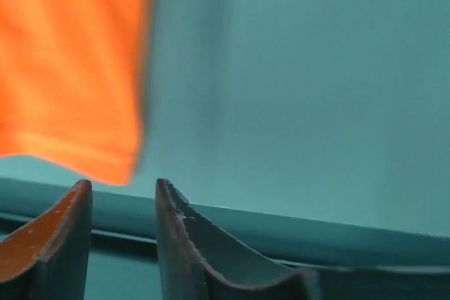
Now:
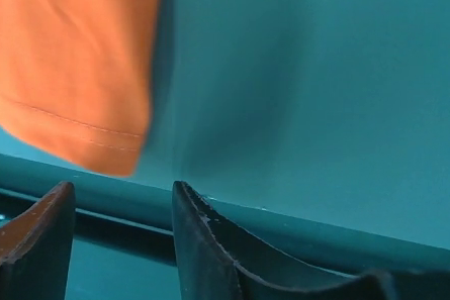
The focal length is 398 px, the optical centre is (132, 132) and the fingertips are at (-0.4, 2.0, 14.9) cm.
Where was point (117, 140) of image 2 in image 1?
[115, 156]
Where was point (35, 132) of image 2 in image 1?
[54, 153]
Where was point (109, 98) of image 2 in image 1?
[109, 125]
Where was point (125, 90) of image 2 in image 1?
[122, 118]
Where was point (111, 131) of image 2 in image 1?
[110, 150]
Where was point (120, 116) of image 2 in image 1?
[118, 138]
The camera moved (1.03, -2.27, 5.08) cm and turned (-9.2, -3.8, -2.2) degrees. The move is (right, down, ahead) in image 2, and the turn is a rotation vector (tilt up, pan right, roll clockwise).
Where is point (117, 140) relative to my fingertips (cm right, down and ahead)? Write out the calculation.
Match in image 1: (115, 156)
Lens distortion: small
Corrected for the turn = (115, 156) rotated by (9.2, 3.8, 2.2) degrees = (142, 92)
Disparity in y = 92 - 140 = -48 px
Pixels from centre = 92 - 132 = -40 px
Depth = (focal length · move down - pixels from centre · move ahead) / disparity = (398 · (-2.27) - (-40) · 5.08) / (-48) = (-903.46 - (-203.2)) / (-48) = -700.26 / (-48) = 14.6 cm
Right of the camera = (x - centre x) · depth / focal length = (117 - 132) · 14.6 / 398 = -0.6 cm
Down from the camera = (y - centre y) · depth / focal length = (140 - 132) · 14.6 / 398 = 0.3 cm
Offset = (right, down, depth) - fingertips = (-0.6, 0.3, 14.6) - (-0.4, 2.0, 14.9) = (-0.2, -1.7, -0.3) cm
Between the fingers? maybe
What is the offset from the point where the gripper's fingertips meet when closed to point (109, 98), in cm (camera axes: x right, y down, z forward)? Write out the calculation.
Match in image 1: (109, 125)
Lens distortion: small
Corrected for the turn = (109, 125) rotated by (9.2, 3.8, 2.2) degrees = (137, 60)
Disparity in y = 60 - 98 = -38 px
Pixels from centre = 60 - 132 = -72 px
Depth = (focal length · move down - pixels from centre · move ahead) / disparity = (398 · (-2.27) - (-72) · 5.08) / (-38) = (-903.46 - (-365.76)) / (-38) = -537.7 / (-38) = 14.2 cm
Right of the camera = (x - centre x) · depth / focal length = (109 - 132) · 14.2 / 398 = -0.8 cm
Down from the camera = (y - centre y) · depth / focal length = (98 - 132) · 14.2 / 398 = -1.2 cm
Offset = (right, down, depth) - fingertips = (-0.8, -1.2, 14.2) - (-0.4, 2.0, 14.9) = (-0.4, -3.2, -0.7) cm
Between the fingers? no
